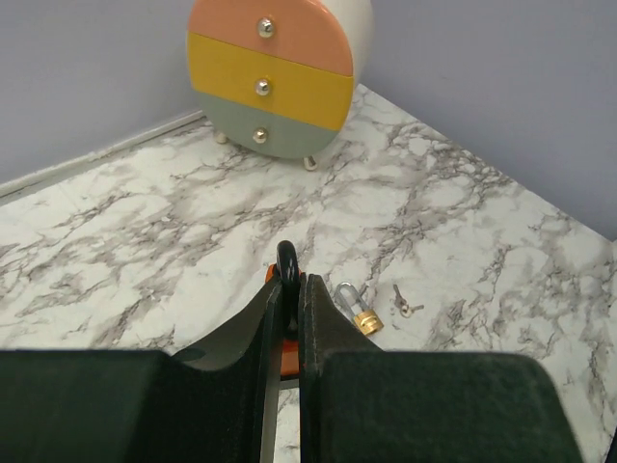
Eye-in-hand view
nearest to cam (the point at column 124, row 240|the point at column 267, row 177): The point at column 124, row 240
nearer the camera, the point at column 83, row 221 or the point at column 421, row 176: The point at column 83, row 221
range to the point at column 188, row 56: 50 centimetres
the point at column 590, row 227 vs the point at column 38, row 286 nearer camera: The point at column 38, row 286
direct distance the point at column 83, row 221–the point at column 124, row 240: 6 centimetres
